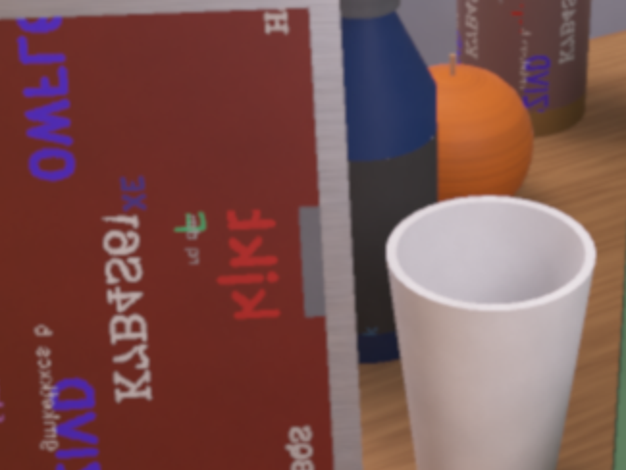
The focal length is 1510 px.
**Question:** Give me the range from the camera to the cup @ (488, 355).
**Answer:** 48.0 cm.

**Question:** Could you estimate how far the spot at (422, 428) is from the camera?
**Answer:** 51.8 cm.

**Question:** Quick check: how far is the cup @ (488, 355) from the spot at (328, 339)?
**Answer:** 5.1 cm.

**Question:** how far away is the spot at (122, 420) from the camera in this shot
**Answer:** 48.0 cm.

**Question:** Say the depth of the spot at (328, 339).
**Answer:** 47.7 cm.

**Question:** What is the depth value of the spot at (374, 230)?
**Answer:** 58.6 cm.

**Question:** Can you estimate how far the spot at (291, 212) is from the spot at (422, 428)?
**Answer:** 9.9 cm.

